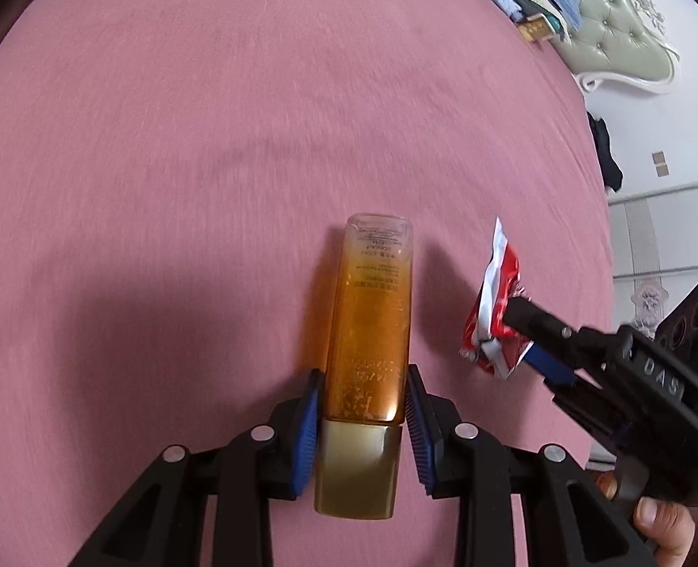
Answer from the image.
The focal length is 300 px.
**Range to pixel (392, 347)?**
4.1 in

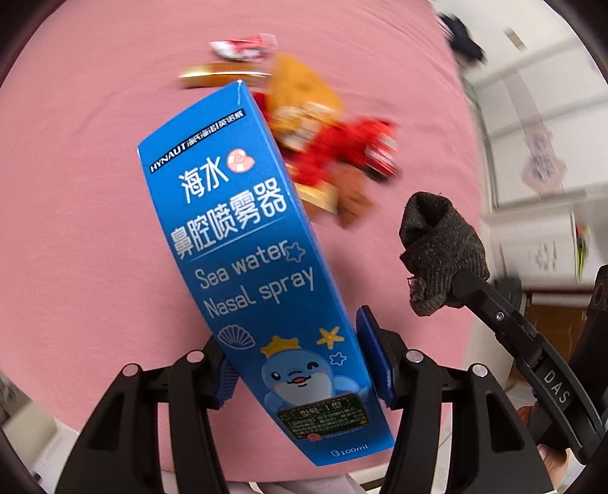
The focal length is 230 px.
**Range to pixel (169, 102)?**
8.2 in

